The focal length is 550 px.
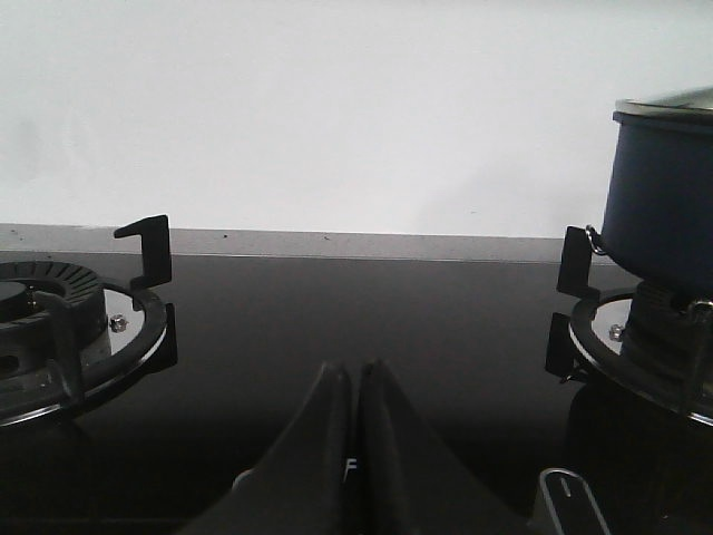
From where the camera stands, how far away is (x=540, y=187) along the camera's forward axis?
57.7 cm

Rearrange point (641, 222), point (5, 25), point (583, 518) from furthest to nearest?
point (5, 25) > point (641, 222) > point (583, 518)

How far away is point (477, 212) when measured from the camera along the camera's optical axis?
58.3 cm

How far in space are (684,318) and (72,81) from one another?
1.748ft

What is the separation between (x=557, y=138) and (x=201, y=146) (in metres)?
0.359

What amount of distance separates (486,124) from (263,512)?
536 millimetres

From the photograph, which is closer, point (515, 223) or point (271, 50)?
point (271, 50)

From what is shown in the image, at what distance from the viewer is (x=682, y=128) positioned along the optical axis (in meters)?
0.263

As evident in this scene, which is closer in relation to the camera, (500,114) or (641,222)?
(641,222)

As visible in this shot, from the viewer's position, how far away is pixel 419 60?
53.2 centimetres

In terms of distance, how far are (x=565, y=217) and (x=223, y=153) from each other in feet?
1.191

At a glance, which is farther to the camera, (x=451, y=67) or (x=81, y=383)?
(x=451, y=67)

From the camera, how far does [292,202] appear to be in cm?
56.9

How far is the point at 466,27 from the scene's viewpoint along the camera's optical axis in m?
0.525

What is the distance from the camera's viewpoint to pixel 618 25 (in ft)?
1.744

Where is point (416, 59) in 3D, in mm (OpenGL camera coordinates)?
(57, 179, -531)

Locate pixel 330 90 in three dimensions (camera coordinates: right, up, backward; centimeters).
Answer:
(-2.6, 15.0, -53.5)

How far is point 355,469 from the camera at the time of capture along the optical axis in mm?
92

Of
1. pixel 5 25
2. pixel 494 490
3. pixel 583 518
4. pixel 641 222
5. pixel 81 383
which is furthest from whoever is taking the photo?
pixel 5 25

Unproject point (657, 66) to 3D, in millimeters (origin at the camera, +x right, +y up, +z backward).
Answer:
(295, 176, -544)

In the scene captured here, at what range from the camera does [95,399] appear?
11.29 inches

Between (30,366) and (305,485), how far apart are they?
27.0 centimetres

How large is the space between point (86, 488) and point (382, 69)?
428 millimetres
